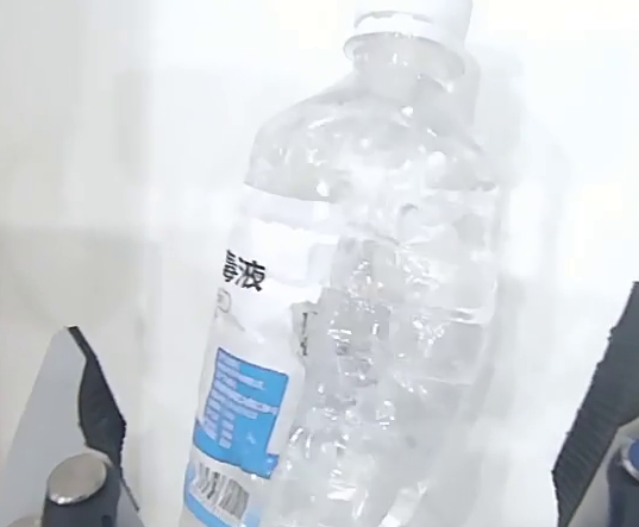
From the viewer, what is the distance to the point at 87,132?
9.18 inches

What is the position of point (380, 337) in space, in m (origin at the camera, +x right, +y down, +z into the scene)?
(0.014, 0.021, 0.146)

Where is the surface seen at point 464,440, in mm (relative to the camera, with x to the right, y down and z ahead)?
(46, 61, 184)

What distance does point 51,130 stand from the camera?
0.240m

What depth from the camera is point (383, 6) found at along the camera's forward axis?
5.66 inches

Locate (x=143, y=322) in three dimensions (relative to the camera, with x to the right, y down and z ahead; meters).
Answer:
(-0.070, 0.026, 0.231)

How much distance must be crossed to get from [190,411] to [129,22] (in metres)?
0.149

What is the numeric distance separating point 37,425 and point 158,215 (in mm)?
138

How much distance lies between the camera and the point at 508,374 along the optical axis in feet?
0.582

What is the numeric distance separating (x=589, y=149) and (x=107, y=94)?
0.577 ft

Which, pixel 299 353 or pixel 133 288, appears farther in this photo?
pixel 133 288

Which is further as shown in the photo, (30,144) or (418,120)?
(30,144)

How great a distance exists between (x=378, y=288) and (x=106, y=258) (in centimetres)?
13.5

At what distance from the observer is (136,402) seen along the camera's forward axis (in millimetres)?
236

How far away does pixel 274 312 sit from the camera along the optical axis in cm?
14.9

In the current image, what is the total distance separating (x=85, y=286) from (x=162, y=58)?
9.5cm

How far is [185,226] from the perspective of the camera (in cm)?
22.0

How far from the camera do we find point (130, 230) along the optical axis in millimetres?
230

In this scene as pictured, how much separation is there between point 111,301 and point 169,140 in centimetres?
6.9

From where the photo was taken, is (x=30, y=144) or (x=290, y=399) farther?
(x=30, y=144)

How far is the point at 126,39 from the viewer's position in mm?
223
